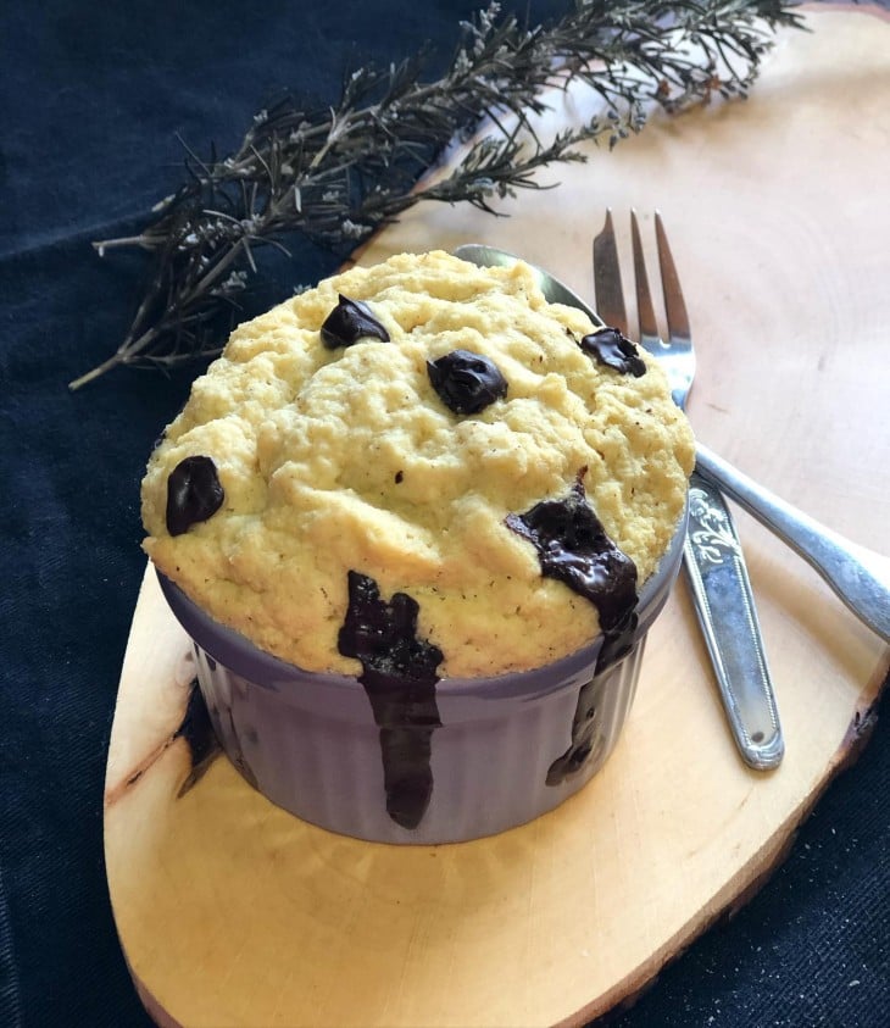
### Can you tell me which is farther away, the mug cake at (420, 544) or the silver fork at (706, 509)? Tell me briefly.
The silver fork, I'd say.

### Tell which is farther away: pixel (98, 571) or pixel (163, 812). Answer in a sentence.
Pixel (98, 571) is farther.

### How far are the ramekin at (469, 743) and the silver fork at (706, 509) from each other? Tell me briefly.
Approximately 97 millimeters.

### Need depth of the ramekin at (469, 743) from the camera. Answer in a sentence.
I'd estimate 291 millimeters.

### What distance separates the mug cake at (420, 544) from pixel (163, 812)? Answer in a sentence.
It comes to 78 millimeters.

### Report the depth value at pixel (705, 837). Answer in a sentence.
The camera is 313 millimeters from pixel (705, 837).

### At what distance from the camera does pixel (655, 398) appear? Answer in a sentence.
It's 310 millimeters away.

